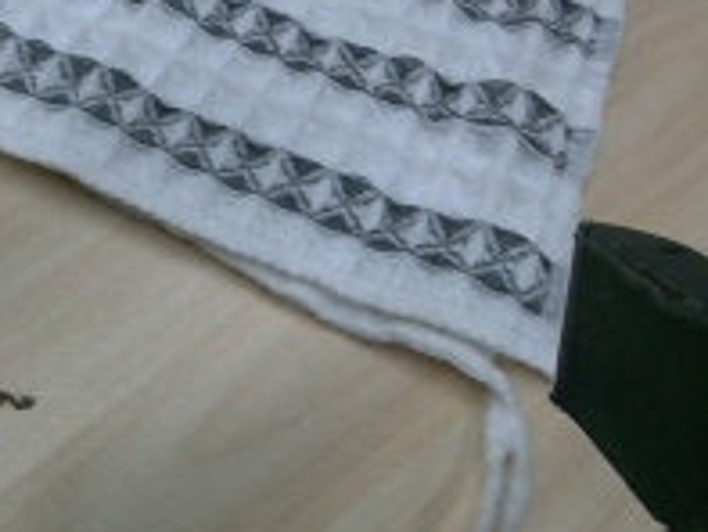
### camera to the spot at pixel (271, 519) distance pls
Somewhere near 12.7 cm.

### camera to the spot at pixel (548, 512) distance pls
Somewhere near 13.9 cm.

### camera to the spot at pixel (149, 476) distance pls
Somewhere near 12.5 cm.

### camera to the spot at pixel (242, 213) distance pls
Somewhere near 14.9 cm.

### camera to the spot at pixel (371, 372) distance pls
Somewhere near 14.3 cm.

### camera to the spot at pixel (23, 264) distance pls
Somewhere near 13.6 cm.

